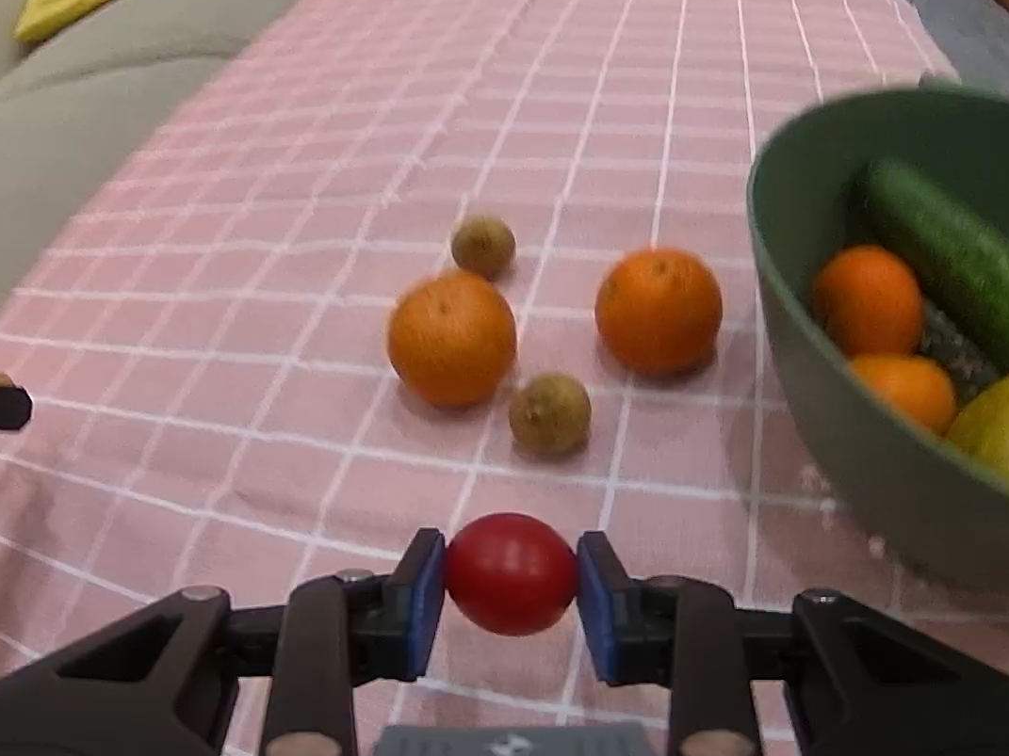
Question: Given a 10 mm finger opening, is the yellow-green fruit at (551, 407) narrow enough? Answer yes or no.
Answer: No

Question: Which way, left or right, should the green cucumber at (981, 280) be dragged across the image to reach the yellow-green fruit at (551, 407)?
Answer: Left

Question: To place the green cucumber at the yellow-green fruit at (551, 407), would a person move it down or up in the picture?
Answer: Down

